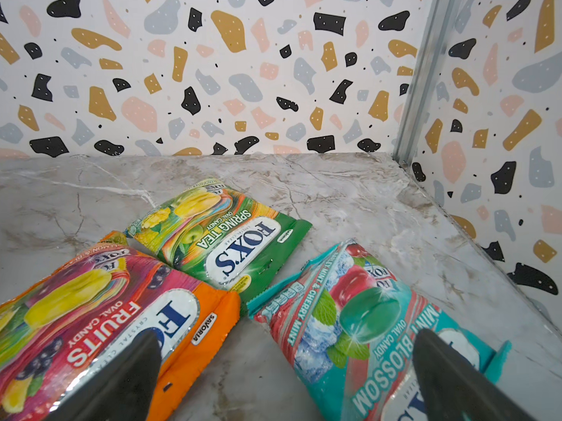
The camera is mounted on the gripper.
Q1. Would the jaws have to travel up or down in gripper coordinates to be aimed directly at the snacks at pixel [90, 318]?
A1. down

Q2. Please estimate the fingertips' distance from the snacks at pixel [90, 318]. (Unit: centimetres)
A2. 16

